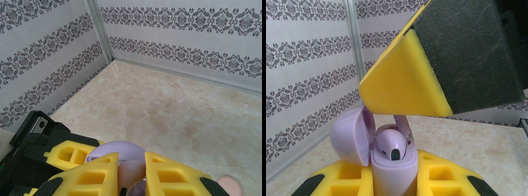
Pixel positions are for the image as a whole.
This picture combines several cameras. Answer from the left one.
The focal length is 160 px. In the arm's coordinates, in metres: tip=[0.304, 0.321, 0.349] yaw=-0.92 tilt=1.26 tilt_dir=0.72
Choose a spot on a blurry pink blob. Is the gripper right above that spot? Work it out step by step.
Blurry pink blob: pixel (229, 184)
Where the gripper would land: (132, 160)
Error right in the image ≈ 0.144 m
Error up in the image ≈ 0.075 m (measured parallel to the ground, though from here the point appears below the landing spot)
Image right, in the arm's axes = (cos(yaw), sin(yaw)) = (cos(-0.92), sin(-0.92)) = (0.606, -0.796)
Image up, in the arm's axes = (-sin(yaw), cos(yaw)) = (0.796, 0.606)
Move = error right * image right + error up * image up = 0.144 * (0.606, -0.796) + 0.075 * (0.796, 0.606) = (0.147, -0.069) m
Goal = tip + move = (0.304, 0.321) + (0.147, -0.069) = (0.451, 0.252) m
Length of the move = sqrt(0.147^2 + (-0.069)^2) = 0.162 m
Lined up (within 0.02 m)? 0.162 >= 0.02, so no
